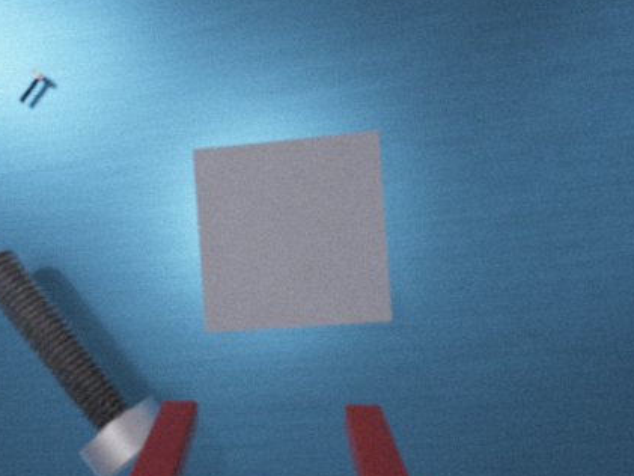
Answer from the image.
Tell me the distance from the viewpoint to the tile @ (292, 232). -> I'd say 9.2 inches.
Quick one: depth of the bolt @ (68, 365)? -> About 8.4 inches from the camera.
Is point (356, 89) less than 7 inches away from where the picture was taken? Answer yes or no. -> no
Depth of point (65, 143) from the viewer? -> It's about 9.8 inches away.
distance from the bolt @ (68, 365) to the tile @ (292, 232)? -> Somewhere around 4.5 inches.
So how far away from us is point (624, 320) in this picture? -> About 9.2 inches from the camera.
